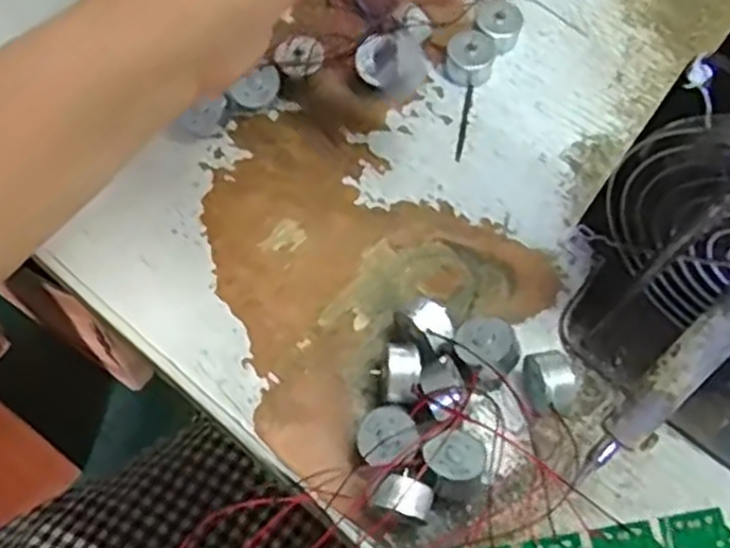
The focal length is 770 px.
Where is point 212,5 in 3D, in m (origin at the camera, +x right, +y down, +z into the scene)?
(-0.045, -0.080, 0.228)

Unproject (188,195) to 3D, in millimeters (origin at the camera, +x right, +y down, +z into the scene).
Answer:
(-80, -35, 346)

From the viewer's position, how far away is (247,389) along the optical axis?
31.0 cm

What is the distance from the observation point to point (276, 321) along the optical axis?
0.324m

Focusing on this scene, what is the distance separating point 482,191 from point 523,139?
0.036 m

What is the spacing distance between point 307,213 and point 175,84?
0.355ft

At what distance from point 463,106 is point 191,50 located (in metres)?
0.168

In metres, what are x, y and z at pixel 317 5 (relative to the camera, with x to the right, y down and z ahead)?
(-0.024, -0.137, 0.394)

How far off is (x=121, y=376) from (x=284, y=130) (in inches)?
26.99

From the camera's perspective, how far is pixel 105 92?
0.239 meters

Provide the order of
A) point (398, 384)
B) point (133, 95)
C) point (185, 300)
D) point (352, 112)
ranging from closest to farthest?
point (133, 95)
point (398, 384)
point (185, 300)
point (352, 112)

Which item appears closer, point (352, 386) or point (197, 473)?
point (352, 386)

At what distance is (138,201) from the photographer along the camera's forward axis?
13.53 inches

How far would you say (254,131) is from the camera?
360mm

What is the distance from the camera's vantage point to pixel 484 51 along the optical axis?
0.371 meters

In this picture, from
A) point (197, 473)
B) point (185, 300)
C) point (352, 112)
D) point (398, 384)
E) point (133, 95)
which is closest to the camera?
point (133, 95)

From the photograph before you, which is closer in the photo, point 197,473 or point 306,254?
point 306,254

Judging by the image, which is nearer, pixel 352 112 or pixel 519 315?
pixel 519 315

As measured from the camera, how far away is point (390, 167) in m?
0.357

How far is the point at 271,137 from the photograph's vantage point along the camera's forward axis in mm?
360

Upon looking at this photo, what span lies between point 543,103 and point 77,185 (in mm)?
223

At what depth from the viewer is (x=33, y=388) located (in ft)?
3.514

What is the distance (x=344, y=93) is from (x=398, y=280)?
99 mm
